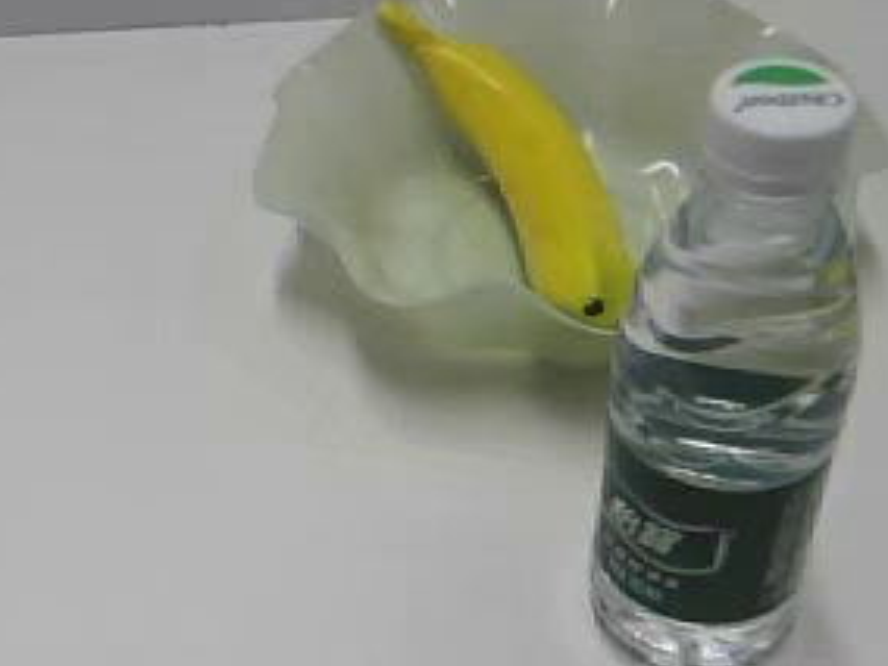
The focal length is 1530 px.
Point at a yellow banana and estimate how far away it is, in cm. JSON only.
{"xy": [508, 129], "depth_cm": 56.3}
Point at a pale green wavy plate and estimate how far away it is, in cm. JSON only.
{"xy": [339, 142], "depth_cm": 58.6}
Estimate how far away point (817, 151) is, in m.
0.334
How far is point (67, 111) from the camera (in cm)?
66.2
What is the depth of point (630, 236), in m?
0.583
